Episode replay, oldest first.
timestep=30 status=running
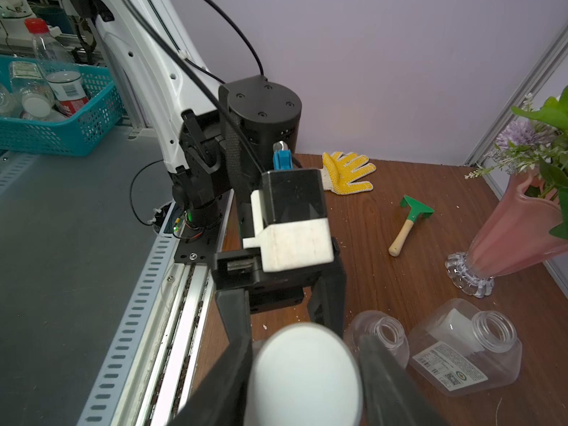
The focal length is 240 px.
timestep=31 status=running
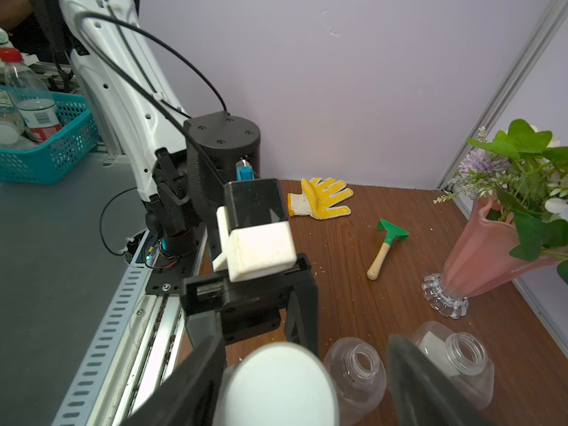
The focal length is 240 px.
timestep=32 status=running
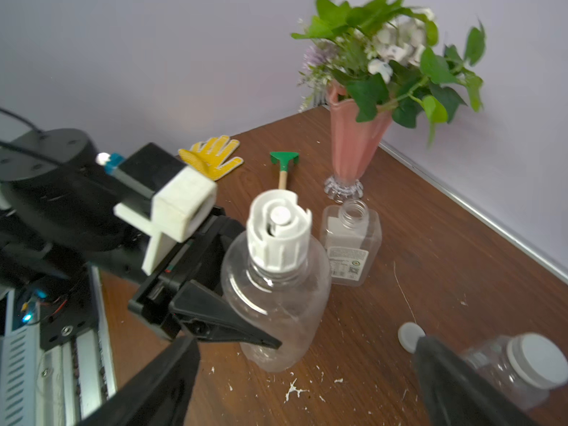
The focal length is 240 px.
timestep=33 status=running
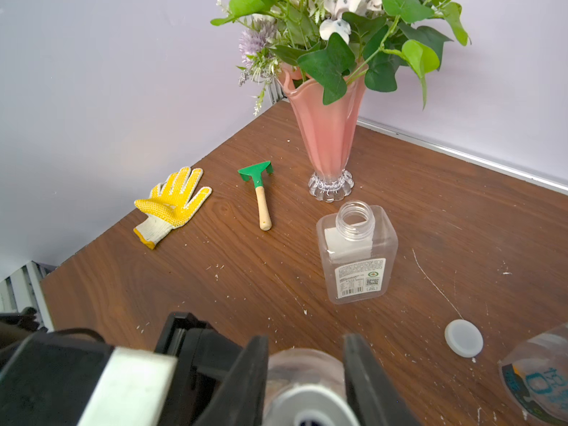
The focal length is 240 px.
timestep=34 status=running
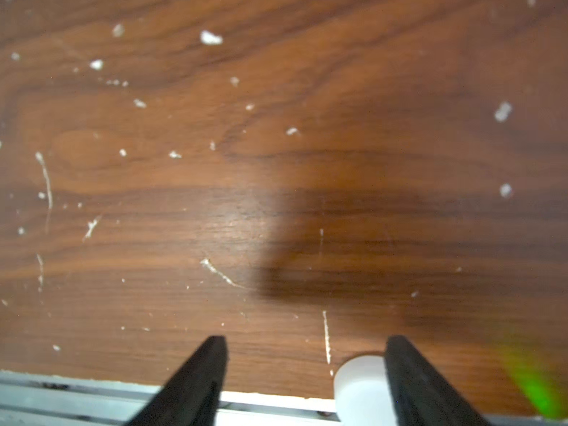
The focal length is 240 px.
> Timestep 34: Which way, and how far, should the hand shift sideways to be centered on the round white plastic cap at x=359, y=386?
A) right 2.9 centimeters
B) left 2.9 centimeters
A
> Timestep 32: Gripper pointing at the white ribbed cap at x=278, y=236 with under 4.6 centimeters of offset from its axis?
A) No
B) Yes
B
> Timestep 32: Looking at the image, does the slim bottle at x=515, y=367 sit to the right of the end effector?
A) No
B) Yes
B
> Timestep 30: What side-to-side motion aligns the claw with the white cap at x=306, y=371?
Right 0.3 centimeters
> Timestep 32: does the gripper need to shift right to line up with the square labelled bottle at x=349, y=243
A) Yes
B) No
A
